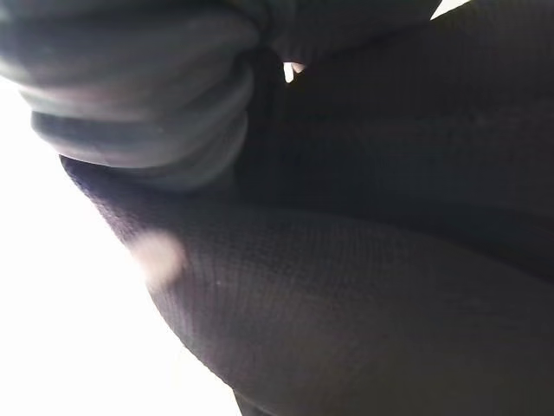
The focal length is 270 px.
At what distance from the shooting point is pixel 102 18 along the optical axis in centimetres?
3.9

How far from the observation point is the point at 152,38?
4.1cm

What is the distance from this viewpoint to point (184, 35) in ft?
0.139

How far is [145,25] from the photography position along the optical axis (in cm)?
4.1

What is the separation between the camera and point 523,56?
0.050 meters

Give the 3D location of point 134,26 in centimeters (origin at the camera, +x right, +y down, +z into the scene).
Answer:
(-2.0, -2.9, 4.0)

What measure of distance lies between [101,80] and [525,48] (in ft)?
0.244

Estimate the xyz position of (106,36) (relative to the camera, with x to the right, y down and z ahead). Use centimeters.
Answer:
(-2.3, -2.7, 3.9)

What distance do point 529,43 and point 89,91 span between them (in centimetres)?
7.7

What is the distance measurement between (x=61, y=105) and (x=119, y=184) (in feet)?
0.054

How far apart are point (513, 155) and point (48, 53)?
79 mm

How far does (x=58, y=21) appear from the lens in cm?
3.7

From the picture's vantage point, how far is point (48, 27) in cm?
3.7

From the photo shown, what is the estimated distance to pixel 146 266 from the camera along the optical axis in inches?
2.33

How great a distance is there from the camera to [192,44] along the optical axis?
44mm

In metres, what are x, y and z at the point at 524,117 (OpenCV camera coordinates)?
(0.045, -0.018, 0.047)

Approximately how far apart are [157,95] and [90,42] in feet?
0.035
